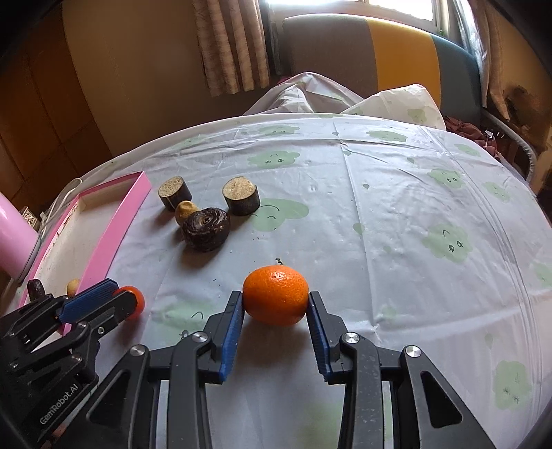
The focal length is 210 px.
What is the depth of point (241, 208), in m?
0.196
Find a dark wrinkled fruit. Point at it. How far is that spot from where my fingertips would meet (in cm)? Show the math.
Where the fingertips would meet: pixel (275, 299), depth: about 12.9 cm
Dark wrinkled fruit: pixel (206, 228), depth: about 17.1 cm
Forward = object depth - fingertip depth = 17.1 - 12.9 = 4.2 cm
Right of the fingertips: about -5.8 cm
Down from the fingertips: about -4.7 cm
Distance = sqrt(forward^2 + right^2 + down^2) = sqrt(4.2^2 + (-5.8)^2 + (-4.7)^2) = 8.6 cm
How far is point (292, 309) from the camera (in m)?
0.108
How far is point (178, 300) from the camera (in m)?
0.153
